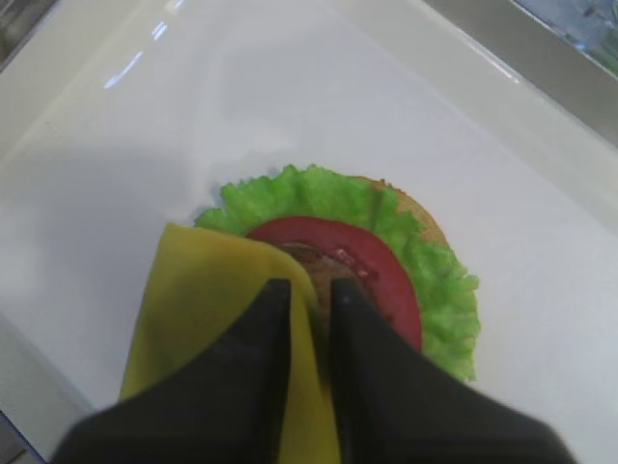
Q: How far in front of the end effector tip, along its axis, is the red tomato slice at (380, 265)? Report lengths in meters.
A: 0.044 meters.
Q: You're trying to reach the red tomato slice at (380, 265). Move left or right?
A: Right.
